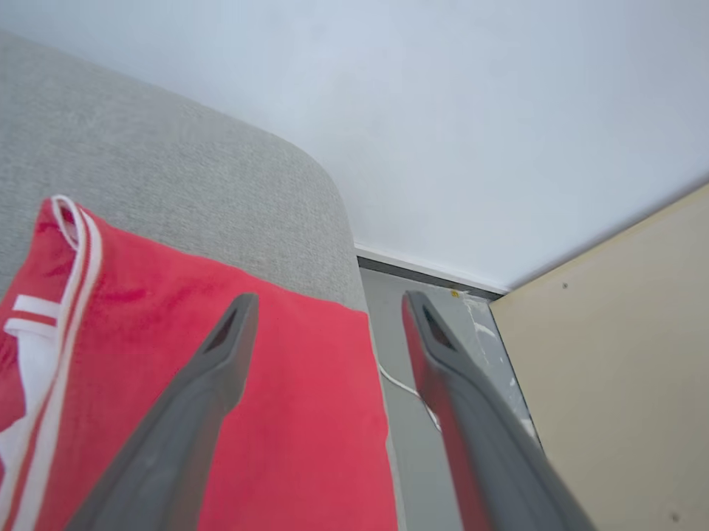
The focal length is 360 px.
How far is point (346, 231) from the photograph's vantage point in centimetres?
35.5

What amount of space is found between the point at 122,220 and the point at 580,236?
82.5cm

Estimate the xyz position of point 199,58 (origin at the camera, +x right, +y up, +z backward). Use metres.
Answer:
(-0.177, 0.236, -0.421)

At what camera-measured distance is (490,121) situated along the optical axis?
1.763 ft

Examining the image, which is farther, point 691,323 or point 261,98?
point 691,323

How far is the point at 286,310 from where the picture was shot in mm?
218

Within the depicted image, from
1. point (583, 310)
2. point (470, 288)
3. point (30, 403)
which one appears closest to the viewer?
point (30, 403)

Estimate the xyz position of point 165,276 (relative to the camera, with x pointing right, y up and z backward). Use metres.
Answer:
(-0.092, -0.005, -0.172)

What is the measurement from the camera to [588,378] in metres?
0.73

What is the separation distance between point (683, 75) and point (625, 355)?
479mm

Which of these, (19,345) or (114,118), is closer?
(19,345)

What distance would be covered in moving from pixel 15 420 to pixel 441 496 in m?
0.64

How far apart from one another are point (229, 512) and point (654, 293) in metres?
0.82

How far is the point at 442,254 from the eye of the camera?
785 mm

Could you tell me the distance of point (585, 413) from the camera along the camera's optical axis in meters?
0.72

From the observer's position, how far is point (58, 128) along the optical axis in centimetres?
21.5

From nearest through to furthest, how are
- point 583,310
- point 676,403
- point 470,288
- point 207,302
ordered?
point 207,302 < point 676,403 < point 583,310 < point 470,288

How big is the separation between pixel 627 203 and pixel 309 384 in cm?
75.7

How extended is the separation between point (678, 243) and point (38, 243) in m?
0.89

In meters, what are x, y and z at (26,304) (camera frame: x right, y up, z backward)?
(-0.134, -0.015, -0.138)

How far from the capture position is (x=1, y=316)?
0.14 metres

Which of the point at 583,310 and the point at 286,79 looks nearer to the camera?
the point at 286,79

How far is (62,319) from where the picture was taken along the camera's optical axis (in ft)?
0.45
